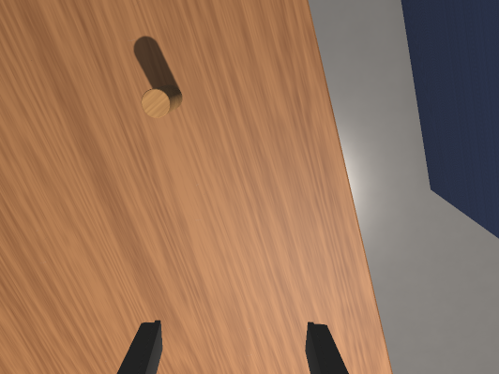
Using the camera on my hand, how far up or down is the cylinder from where I point?
=> Up 4.6 cm
What is the Euclidean distance from the gripper fingertips to pixel 258,248?
=> 36.4 cm
Which way, and how far, should the hand shift sideways to be centered on the cylinder?
=> Left 7.4 cm
In the direction the gripper is pointing, how far off is pixel 267,209?
=> 33.0 cm
How far off are the gripper fingertips from pixel 116,162?
=> 37.1 cm
Compute the lateral displacement of pixel 267,209 from the center of the fingertips.
=> Right 3.9 cm
